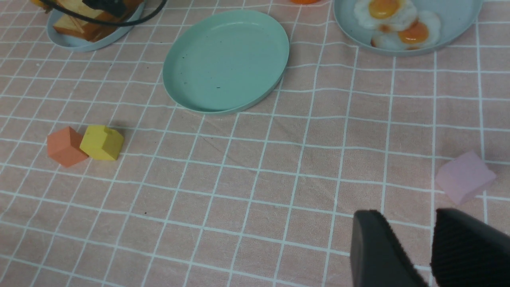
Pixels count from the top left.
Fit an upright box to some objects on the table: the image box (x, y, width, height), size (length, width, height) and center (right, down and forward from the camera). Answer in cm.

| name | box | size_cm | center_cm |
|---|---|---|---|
| pink block | [435, 151, 61, 54] | [3.9, 3.7, 3.5] | [20.4, 3.8, 35.1] |
| yellow block | [80, 125, 44, 36] | [3.6, 3.6, 3.5] | [-20.4, 0.2, 49.4] |

